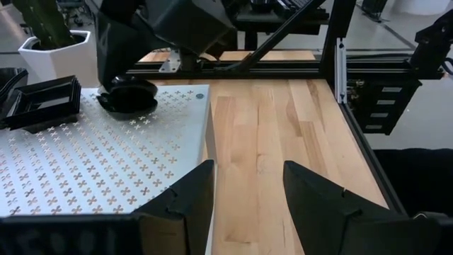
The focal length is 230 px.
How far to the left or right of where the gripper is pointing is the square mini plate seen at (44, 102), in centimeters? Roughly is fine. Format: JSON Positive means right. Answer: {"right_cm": -22}
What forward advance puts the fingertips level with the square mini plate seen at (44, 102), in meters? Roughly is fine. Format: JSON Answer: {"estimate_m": 0.15}
